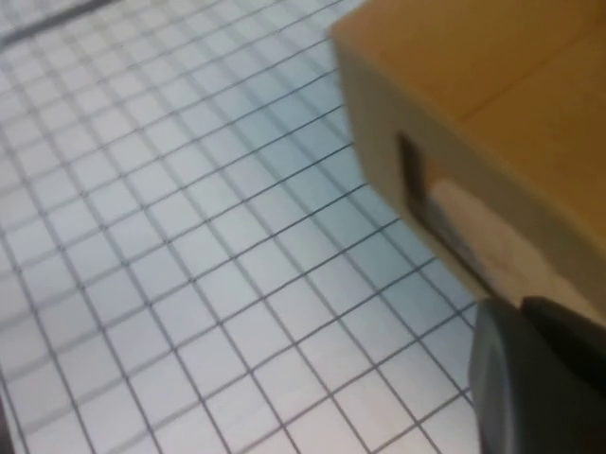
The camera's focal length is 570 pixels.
Input: Of point x=246, y=146 and point x=603, y=99, which is a longer way from the camera?
Output: point x=246, y=146
Input: Of point x=262, y=53 and point x=365, y=422, which is a longer way from the camera?
Output: point x=262, y=53
Input: Quick one: depth of point x=109, y=81? A rough figure will do.
Output: 24 inches
Input: From where this photo was taken, how far away is point x=158, y=152? A rough figure will do.
Output: 22 inches
Input: Along the viewing direction, how far away is point x=151, y=175? A rough figure will do.
Output: 21 inches
Input: Not the pixel distance, the real one: how far is point x=158, y=152 from point x=246, y=146? A rough figure will do.
Output: 3 inches
Input: Estimate how far point x=365, y=422 lies from point x=109, y=81 in the physical scene. A rough figure will do.
Output: 18 inches
